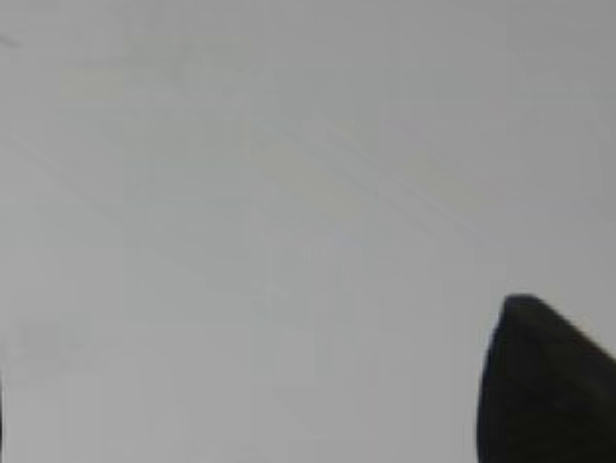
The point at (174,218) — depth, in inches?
Looks like 15.1 inches.
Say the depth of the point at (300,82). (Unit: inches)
Estimated at 16.8 inches.
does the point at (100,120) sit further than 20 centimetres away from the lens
yes
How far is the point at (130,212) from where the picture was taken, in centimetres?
The point at (130,212) sits about 38.5 centimetres away.
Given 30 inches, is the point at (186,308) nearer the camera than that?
yes
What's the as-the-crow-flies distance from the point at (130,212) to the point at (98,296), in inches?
The distance is about 1.5 inches.
